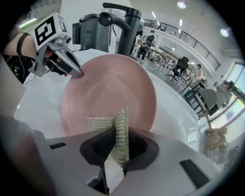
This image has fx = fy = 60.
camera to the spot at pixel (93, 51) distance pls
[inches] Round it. Around 11 in.
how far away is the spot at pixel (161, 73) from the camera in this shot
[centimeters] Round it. Around 207 cm.
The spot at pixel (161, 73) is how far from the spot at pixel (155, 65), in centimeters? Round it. Around 149 cm.
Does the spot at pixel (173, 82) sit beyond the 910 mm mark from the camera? Yes.
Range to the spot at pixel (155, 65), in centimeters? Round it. Around 302 cm.
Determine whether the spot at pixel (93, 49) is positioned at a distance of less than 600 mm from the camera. Yes.
